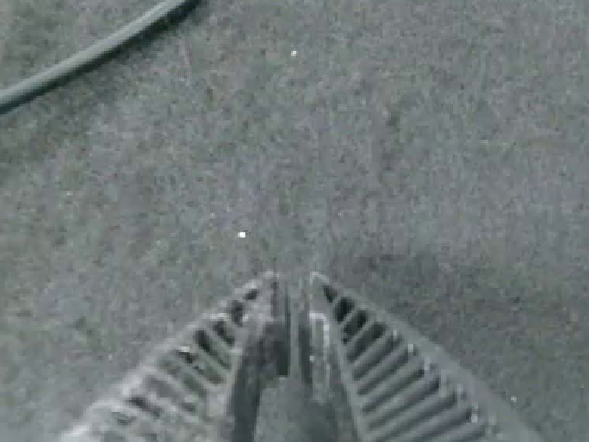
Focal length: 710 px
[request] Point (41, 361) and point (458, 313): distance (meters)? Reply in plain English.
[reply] About 0.080 m, straight-line.
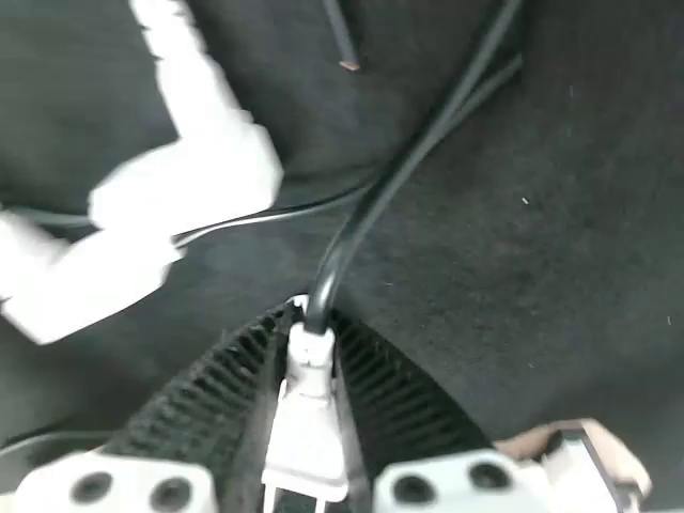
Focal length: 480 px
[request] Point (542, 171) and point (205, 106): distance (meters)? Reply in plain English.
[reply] About 0.113 m, straight-line.
